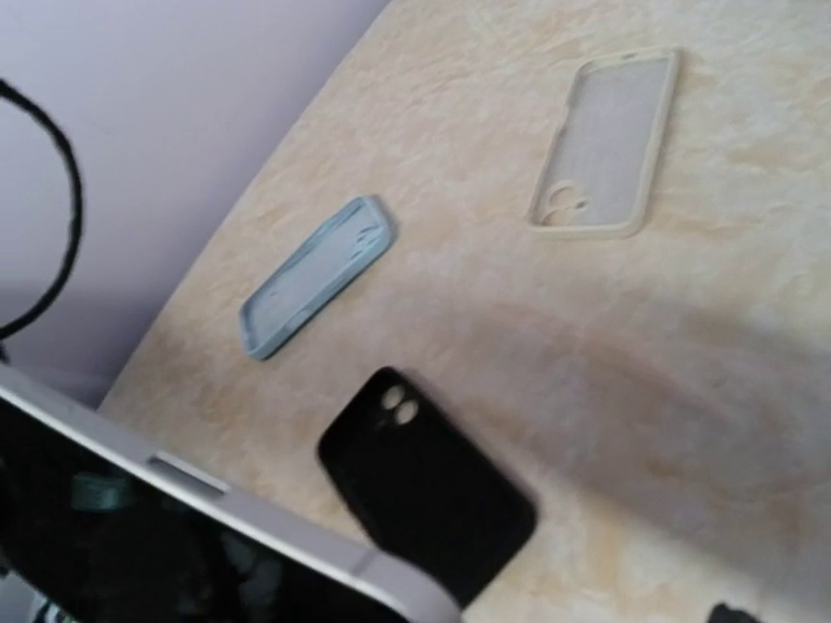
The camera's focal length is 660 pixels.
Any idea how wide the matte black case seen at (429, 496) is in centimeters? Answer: Approximately 8 cm.
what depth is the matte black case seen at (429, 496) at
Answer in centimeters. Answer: Approximately 34 cm.
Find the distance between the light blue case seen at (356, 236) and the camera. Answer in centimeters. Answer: Approximately 51 cm.
